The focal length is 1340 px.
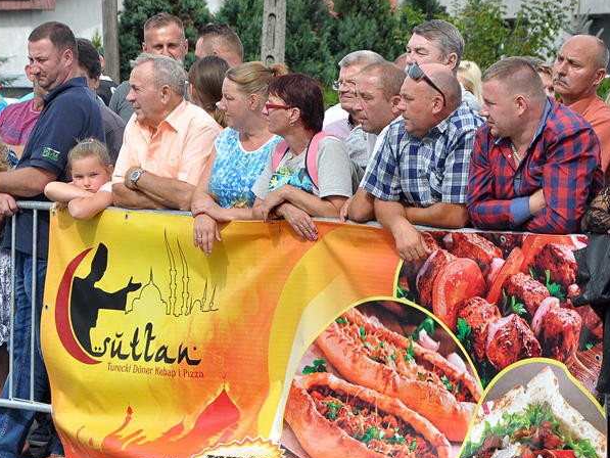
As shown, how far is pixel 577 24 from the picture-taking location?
3872cm

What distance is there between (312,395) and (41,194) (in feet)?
7.21

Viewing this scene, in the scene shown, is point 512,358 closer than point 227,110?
Yes

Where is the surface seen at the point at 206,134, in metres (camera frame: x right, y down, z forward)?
(-0.54, -0.52, 7.38)

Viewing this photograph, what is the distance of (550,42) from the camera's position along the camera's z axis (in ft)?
120

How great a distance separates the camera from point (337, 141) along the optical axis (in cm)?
653

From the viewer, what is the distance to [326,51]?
122 ft

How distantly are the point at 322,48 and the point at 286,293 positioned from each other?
3119 centimetres

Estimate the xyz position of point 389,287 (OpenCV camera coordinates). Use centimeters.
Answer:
(39, 27, 612)

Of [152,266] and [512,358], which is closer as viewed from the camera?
[512,358]

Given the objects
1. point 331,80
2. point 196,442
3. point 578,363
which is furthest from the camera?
point 331,80

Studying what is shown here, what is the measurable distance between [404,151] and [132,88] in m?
2.05

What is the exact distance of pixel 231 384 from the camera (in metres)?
6.71

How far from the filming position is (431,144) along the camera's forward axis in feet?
20.0

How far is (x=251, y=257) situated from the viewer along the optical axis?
665 cm

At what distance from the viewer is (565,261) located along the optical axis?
5.59 m

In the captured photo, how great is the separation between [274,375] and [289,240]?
2.18 ft

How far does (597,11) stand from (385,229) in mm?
35543

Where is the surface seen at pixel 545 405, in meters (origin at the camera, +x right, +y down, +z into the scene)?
(1.02, 0.75, 5.63)

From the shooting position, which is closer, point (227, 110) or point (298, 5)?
point (227, 110)

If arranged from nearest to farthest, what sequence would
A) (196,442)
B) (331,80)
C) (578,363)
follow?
(578,363) < (196,442) < (331,80)

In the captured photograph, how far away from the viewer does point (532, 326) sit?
567 cm

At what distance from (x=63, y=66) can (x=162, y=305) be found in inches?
74.1
